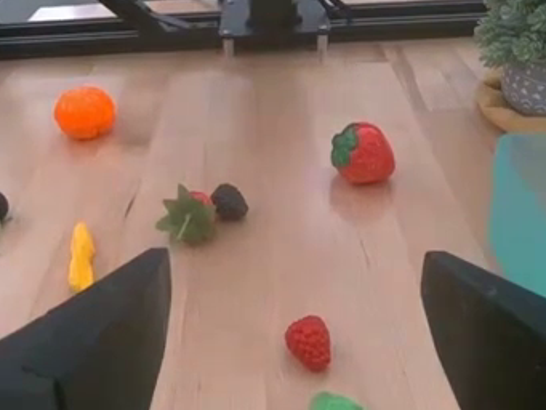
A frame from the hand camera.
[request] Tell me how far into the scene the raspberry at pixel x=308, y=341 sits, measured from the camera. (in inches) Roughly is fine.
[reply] Measured from the camera, the raspberry at pixel x=308, y=341 is 11 in away.
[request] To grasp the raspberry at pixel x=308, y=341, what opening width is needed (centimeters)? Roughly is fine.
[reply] The real-world width of the raspberry at pixel x=308, y=341 is close to 2 cm.
